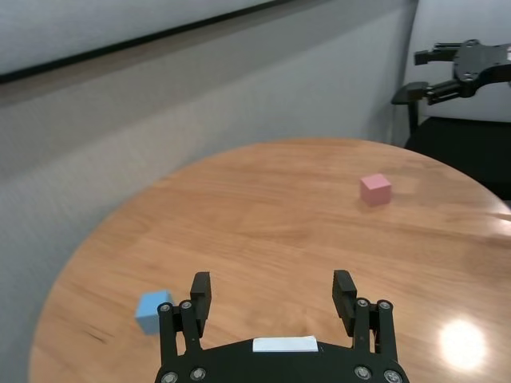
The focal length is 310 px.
1. Could a parallel gripper set to 2.3 centimetres close around the pink cube? Return a boolean.
False
